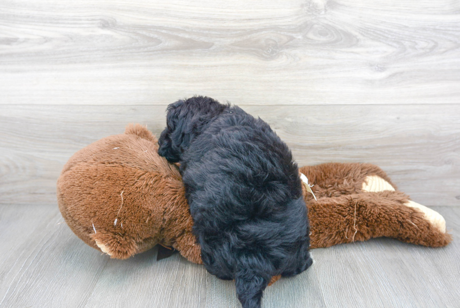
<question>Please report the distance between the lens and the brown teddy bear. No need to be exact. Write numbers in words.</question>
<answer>Four hundred fifty-two millimetres.</answer>
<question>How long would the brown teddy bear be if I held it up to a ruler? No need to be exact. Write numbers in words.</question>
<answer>Five hundred millimetres.</answer>
